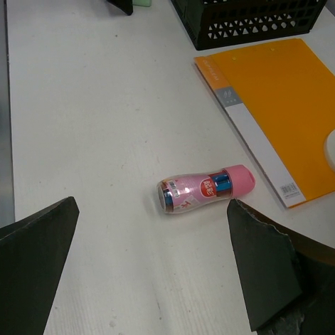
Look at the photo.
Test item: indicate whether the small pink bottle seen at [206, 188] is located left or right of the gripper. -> right
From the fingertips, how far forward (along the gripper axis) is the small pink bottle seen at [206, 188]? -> about 5.2 in
